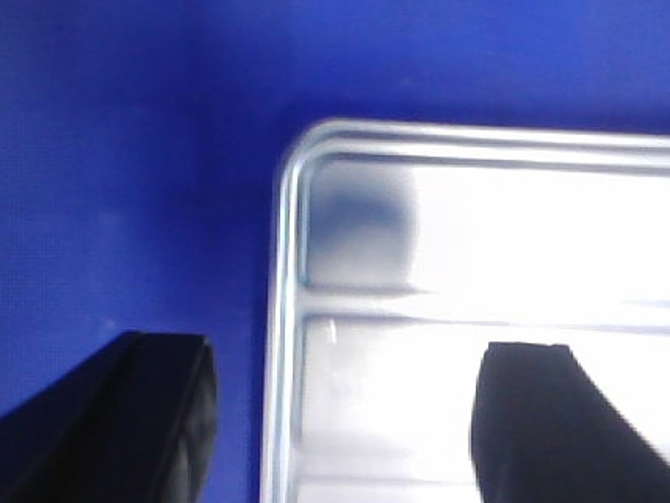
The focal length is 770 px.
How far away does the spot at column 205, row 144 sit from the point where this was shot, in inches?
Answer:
7.8 in
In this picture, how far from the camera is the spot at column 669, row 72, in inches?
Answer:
7.9 in
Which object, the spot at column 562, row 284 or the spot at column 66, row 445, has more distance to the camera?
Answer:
The spot at column 562, row 284
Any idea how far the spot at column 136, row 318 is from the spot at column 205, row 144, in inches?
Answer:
2.0 in
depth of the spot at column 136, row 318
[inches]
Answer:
8.1 in
